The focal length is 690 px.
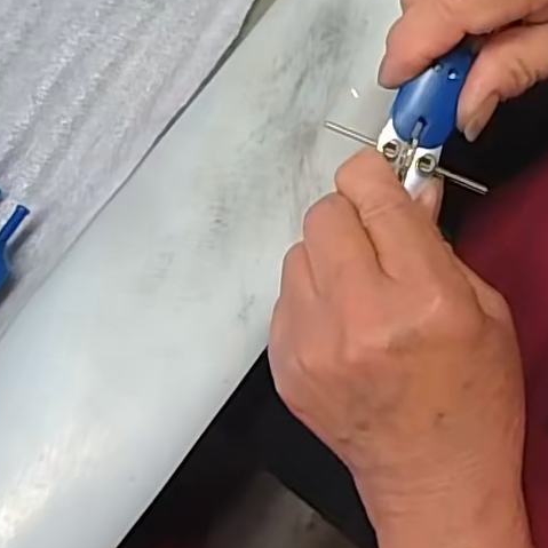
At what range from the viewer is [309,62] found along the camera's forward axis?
31.0 centimetres

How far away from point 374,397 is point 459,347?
29 mm

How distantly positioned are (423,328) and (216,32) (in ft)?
0.623

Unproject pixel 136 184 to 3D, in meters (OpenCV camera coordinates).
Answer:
(-0.060, -0.040, 0.304)

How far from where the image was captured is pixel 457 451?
205mm

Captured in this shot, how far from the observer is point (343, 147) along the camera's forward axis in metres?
0.310

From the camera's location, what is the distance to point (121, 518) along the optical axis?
0.293 meters

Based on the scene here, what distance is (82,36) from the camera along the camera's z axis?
318mm

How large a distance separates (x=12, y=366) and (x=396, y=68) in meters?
0.198

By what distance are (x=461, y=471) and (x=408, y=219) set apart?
75 millimetres

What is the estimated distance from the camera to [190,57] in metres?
0.312

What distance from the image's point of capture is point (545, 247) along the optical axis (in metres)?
0.304

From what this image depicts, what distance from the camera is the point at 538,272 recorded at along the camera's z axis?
0.297 m

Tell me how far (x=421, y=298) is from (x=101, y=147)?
18.2 centimetres

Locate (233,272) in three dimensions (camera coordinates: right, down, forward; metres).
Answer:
(-0.017, -0.002, 0.301)

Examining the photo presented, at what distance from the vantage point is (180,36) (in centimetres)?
31.6

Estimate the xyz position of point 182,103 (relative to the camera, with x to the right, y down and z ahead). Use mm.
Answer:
(-41, -78, 307)

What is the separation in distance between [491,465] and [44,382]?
18.2cm
